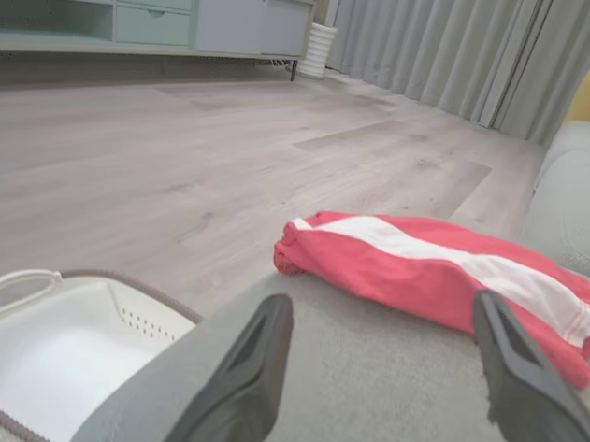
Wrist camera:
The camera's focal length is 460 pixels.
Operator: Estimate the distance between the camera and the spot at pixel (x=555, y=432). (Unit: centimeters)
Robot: Close to 6.0 centimetres.
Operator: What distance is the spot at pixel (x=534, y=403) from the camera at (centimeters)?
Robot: Around 6.7 centimetres.
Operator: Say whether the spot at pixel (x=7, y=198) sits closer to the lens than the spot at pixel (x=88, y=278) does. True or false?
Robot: False
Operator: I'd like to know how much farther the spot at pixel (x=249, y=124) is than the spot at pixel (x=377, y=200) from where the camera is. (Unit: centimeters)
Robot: By about 49.1 centimetres.
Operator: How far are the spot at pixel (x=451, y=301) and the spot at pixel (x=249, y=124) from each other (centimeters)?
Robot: Roughly 188.1 centimetres in a straight line.
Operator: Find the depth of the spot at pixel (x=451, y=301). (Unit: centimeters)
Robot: Roughly 31.3 centimetres.
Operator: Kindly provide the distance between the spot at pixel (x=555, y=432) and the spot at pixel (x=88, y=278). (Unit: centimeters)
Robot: The distance is about 70.1 centimetres.
